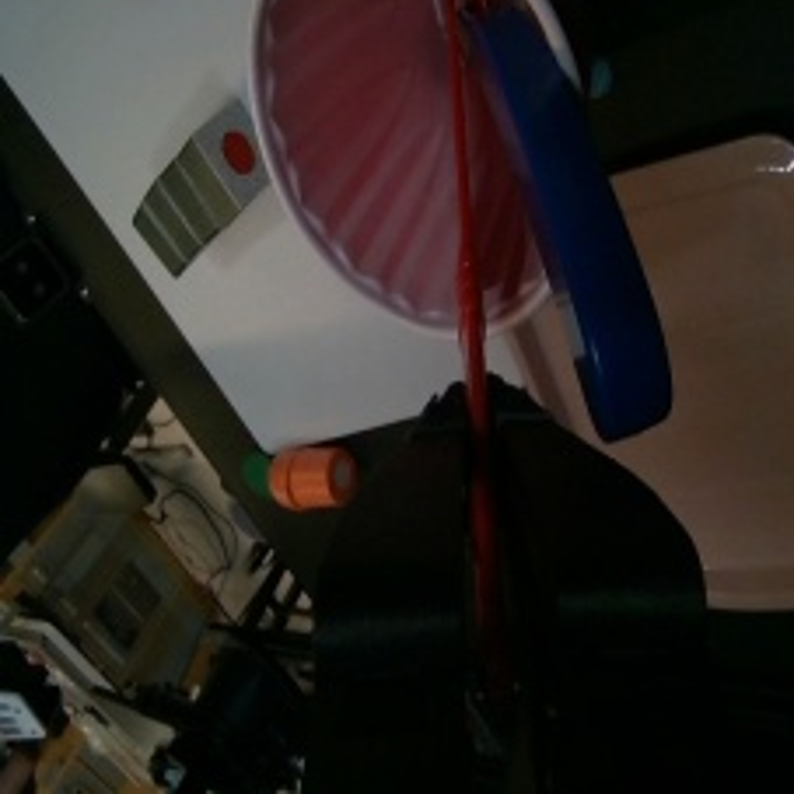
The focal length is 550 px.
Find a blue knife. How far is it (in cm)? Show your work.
Location: (578, 215)
Edge pixels: (541, 230), (618, 207)
Size in pixels = √((618 - 541)² + (230 - 207)²) = 80 px
Physical size ≈ 1.6 cm
Distance = focal length · physical size / size in pixels = 550 · 1.6 / 80 = 11.0 cm
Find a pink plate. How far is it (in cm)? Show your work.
Location: (753, 355)
Edge pixels: (641, 170), (730, 605)
Size in pixels = √((730 - 641)² + (605 - 170)²) = 444 px
Physical size ≈ 21.7 cm
Distance = focal length · physical size / size in pixels = 550 · 21.7 / 444 = 26.9 cm
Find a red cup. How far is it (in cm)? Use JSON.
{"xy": [351, 110], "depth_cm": 19.8}
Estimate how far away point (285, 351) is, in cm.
40.9
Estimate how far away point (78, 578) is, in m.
1.921
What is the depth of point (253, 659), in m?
0.678
